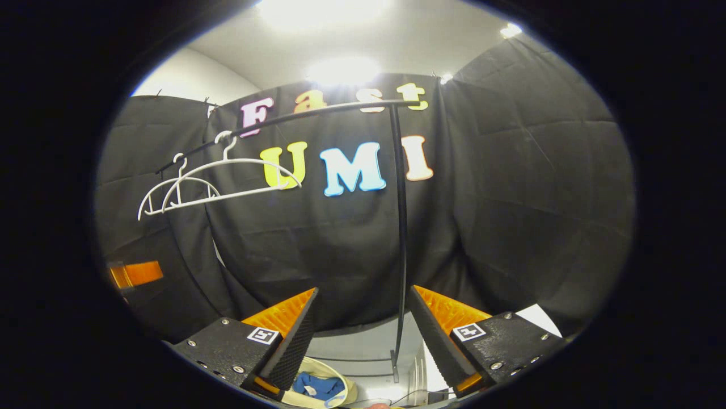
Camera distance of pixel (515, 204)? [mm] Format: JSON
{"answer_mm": 558}

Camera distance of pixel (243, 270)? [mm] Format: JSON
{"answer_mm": 993}

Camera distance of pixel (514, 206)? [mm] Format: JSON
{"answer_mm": 562}

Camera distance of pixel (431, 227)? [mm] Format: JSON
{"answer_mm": 1110}

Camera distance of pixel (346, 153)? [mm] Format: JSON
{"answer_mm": 1058}

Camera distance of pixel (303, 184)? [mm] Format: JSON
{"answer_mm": 1063}

